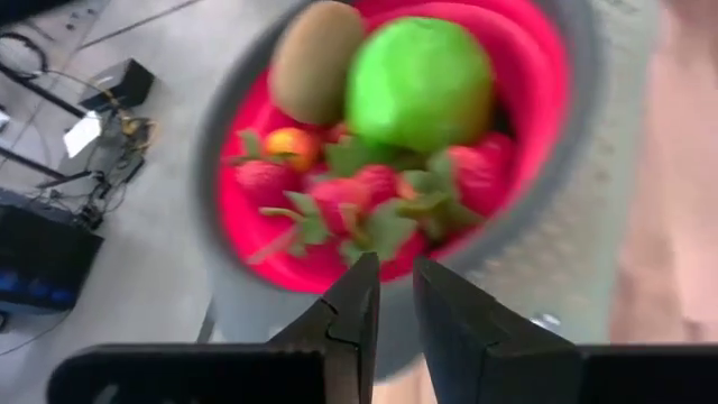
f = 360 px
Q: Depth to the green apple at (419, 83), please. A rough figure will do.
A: 16 centimeters
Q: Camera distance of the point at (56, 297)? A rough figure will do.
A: 191 centimeters
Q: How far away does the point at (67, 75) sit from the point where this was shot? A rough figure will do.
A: 322 centimeters
